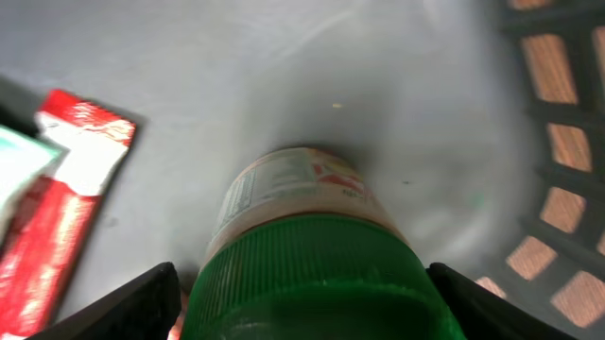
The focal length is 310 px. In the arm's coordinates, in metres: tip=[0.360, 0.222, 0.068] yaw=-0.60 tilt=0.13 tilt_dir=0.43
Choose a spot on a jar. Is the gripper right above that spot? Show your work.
Jar: pixel (283, 189)
Going straight down, the gripper lands at: (294, 204)
Offset right in the picture ≈ -0.005 m
Offset up in the picture ≈ 0.027 m
Picture right, in the arm's axes = (cos(yaw), sin(yaw)) = (cos(-0.60), sin(-0.60)) = (0.825, -0.565)
Picture up, in the arm's axes = (-sin(yaw), cos(yaw)) = (0.565, 0.825)
Move = offset right · picture right + offset up · picture up = -0.005 · (0.825, -0.565) + 0.027 · (0.565, 0.825) = (0.011, 0.025) m
Goal = tip + move = (0.360, 0.222) + (0.011, 0.025) = (0.371, 0.247) m
Length of the move = √(0.011² + 0.025²) = 0.027 m
Lined up (within 0.02 m)? 0.027 ≥ 0.02, so no
